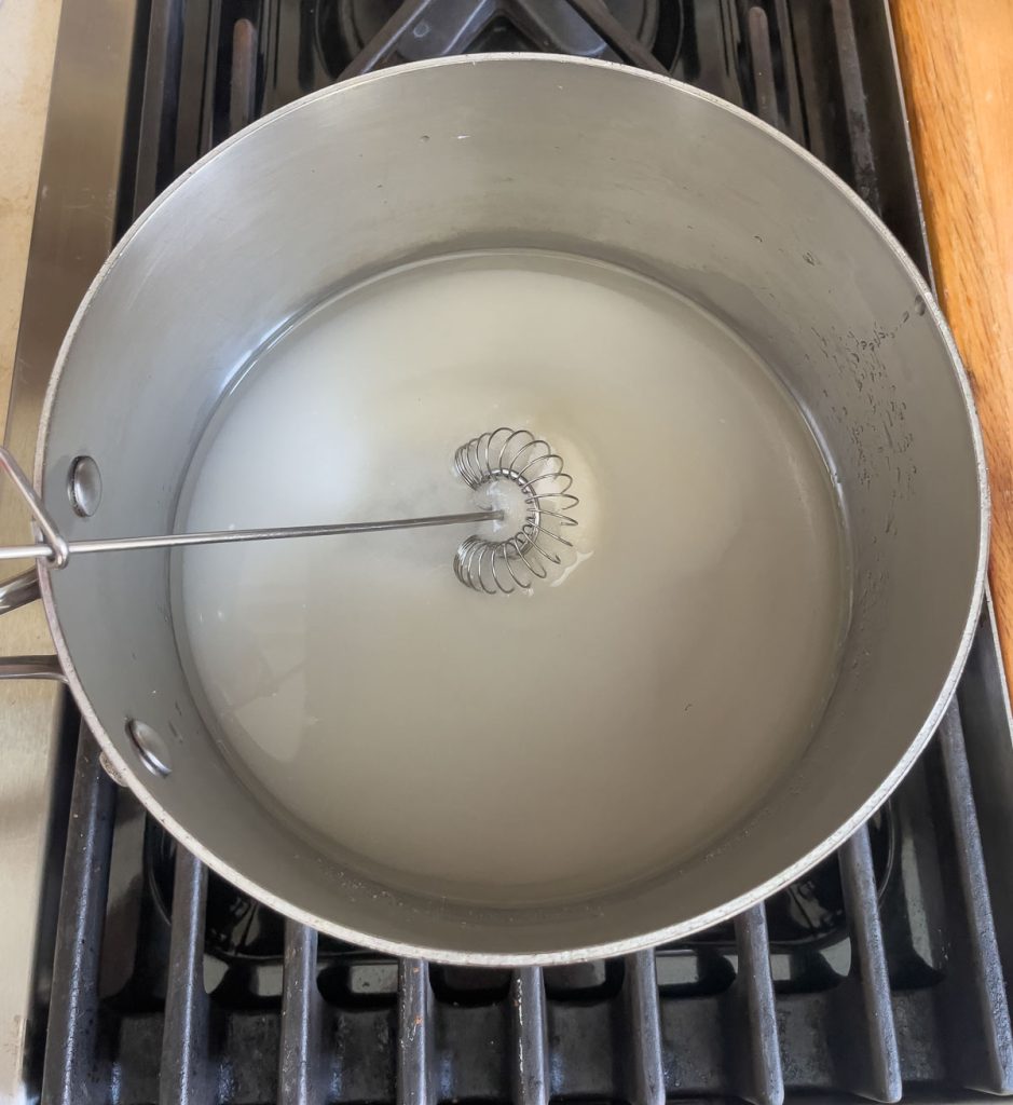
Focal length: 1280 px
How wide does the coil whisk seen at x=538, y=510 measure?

It measures about 4.5 cm.

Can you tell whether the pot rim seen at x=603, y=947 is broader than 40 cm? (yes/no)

No

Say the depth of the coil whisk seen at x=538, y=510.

It's roughly 34.9 cm from the lens.

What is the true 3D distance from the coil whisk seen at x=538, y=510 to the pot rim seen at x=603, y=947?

approx 12.8 cm

